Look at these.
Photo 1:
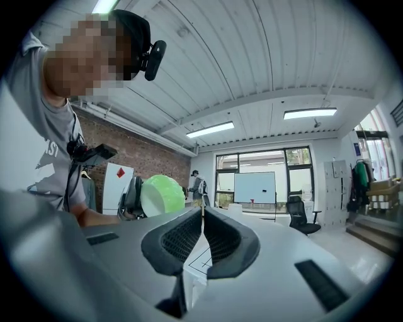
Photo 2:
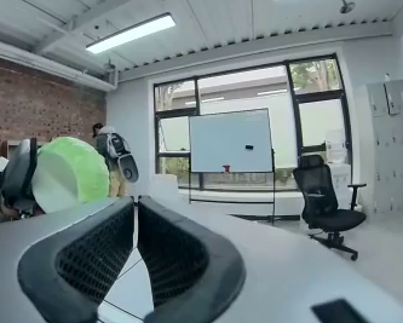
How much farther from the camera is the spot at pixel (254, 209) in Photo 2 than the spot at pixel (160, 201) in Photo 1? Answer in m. 2.84 m
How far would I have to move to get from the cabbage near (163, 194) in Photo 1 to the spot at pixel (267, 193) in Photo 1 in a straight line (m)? 2.94 m
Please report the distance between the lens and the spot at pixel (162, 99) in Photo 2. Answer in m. 3.61 m
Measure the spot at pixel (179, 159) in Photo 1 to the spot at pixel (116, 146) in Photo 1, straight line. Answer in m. 2.27 m
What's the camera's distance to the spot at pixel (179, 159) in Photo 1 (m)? 3.77 m
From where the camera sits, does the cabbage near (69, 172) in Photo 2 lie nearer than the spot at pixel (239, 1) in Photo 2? yes
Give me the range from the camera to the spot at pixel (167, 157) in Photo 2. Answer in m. 3.81 m
